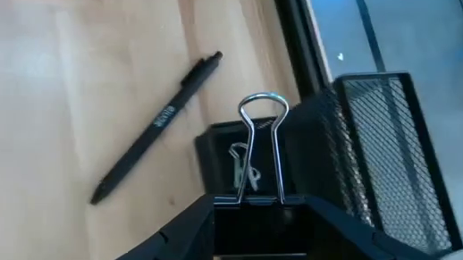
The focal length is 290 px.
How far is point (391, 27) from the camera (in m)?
1.726
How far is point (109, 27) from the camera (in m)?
0.206
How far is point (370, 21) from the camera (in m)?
1.661
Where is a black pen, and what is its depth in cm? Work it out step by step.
Pixel: (205, 67)
Edge pixels: (91, 203), (217, 52)
Size in the image = √((217 - 91)² + (203 - 52)²) = 197 px
Physical size ≈ 14.4 cm
Distance = focal length · physical size / size in the image = 290 · 14.4 / 197 = 21.2 cm
